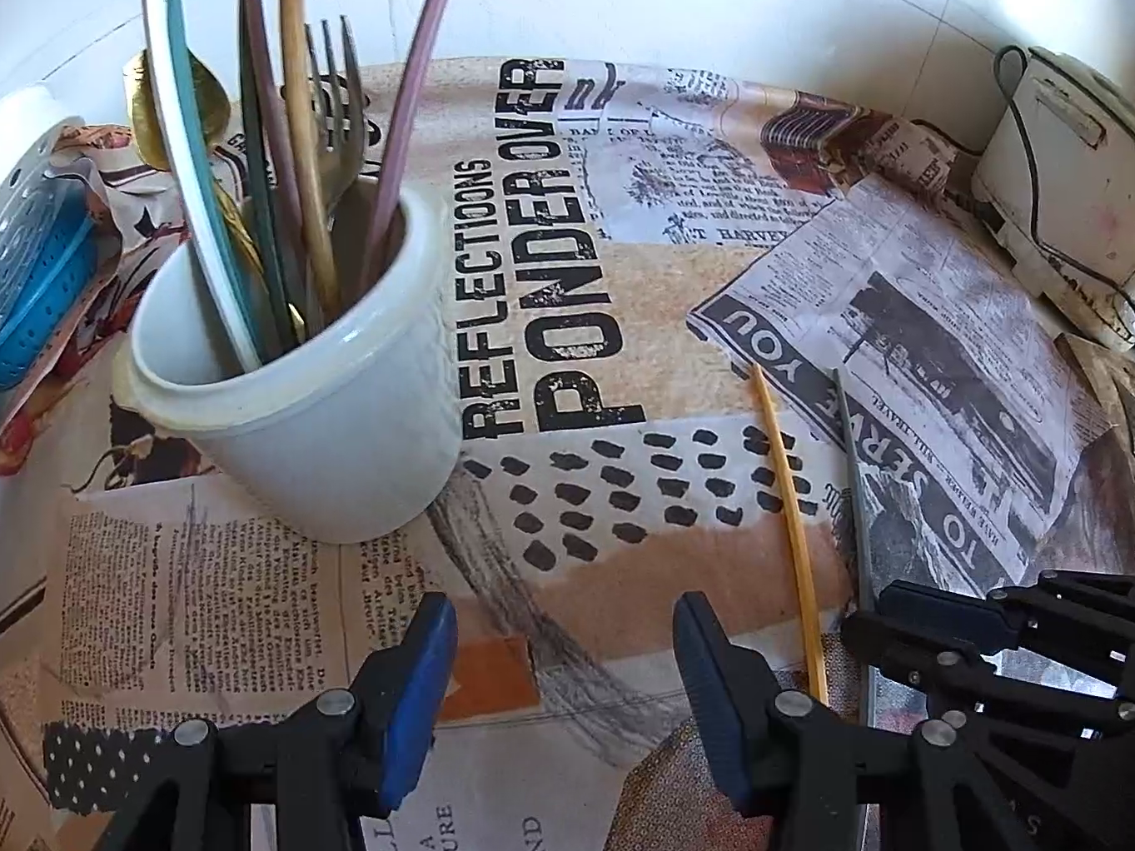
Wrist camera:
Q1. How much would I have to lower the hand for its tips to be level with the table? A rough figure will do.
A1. 33mm

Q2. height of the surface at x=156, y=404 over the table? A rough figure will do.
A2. 90mm

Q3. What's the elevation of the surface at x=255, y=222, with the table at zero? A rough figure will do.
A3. 89mm

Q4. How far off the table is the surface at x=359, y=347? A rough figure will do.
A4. 89mm

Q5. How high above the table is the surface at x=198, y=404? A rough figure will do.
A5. 91mm

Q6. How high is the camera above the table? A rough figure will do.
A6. 165mm

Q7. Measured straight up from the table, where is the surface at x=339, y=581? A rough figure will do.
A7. 0mm

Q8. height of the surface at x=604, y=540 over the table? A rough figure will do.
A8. 0mm

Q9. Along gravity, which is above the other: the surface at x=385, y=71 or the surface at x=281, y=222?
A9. The surface at x=281, y=222

